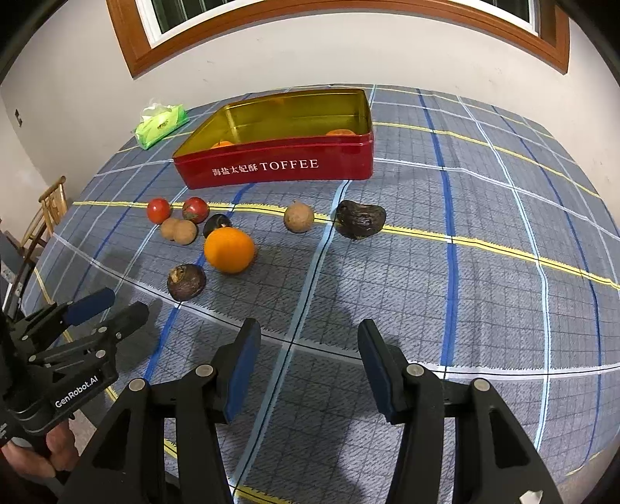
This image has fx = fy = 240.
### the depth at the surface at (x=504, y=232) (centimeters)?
17.1cm

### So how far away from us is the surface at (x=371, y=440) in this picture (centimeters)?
10.9cm

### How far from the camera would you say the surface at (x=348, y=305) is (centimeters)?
16.0cm

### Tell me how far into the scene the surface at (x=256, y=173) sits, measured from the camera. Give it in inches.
9.5in

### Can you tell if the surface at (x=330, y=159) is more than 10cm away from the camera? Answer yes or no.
Yes

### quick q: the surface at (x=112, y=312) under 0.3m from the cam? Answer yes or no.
Yes

